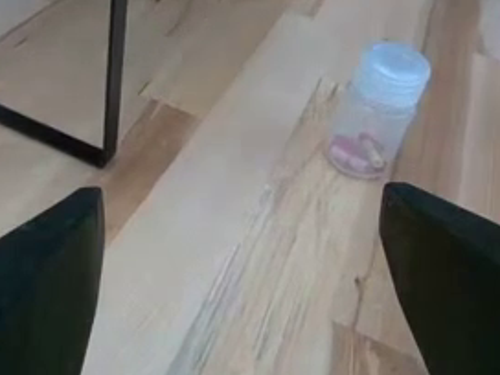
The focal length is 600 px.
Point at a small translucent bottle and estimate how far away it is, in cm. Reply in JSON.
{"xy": [375, 113], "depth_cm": 27.4}
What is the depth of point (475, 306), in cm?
7.7
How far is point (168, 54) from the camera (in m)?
0.36
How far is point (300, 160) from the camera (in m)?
0.30
